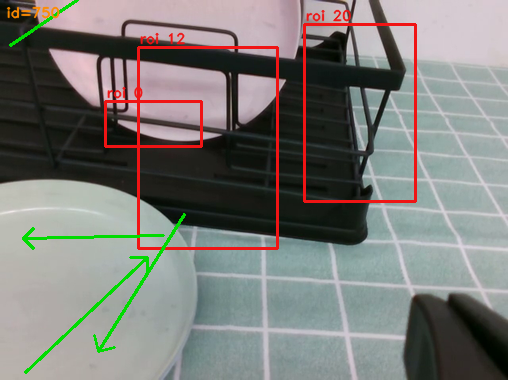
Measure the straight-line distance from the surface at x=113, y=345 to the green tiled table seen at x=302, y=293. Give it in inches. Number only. 4.8
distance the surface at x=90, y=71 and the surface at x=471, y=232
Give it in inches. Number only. 13.2
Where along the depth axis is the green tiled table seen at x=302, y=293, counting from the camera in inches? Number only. 12.5
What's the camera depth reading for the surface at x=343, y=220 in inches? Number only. 13.7
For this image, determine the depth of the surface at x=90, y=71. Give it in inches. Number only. 15.8
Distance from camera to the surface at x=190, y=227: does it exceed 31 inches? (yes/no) No.
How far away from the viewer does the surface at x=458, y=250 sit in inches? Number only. 14.4
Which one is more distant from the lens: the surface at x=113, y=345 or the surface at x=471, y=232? surface at x=471, y=232
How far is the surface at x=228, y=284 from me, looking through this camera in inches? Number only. 12.4
